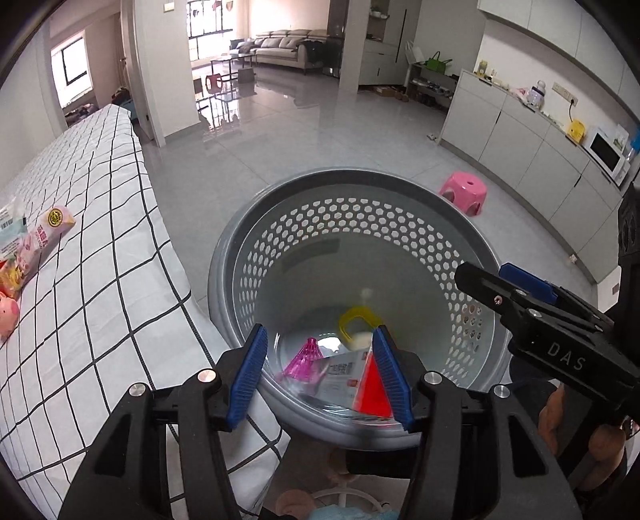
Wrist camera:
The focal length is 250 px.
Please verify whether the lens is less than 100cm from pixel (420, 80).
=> No
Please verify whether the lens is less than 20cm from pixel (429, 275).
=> No
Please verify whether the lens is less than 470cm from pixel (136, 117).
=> Yes
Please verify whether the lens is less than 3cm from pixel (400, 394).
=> No
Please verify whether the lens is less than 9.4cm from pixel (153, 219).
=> No
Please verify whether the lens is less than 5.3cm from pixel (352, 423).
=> No
